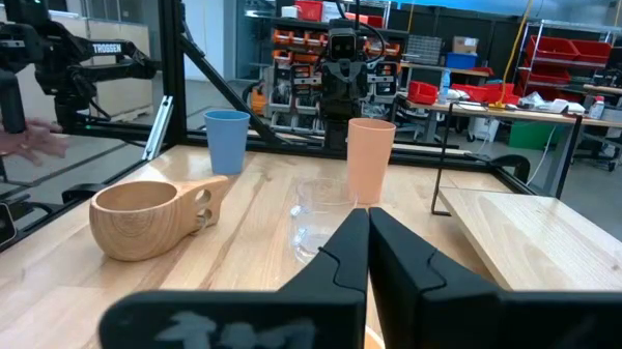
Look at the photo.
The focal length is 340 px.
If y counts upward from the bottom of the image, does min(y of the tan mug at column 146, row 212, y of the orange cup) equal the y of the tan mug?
yes
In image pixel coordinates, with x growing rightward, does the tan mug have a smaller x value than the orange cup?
yes
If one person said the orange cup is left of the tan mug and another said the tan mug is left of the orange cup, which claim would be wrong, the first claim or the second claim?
the first claim
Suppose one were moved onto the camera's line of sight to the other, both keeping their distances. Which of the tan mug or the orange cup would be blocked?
the orange cup
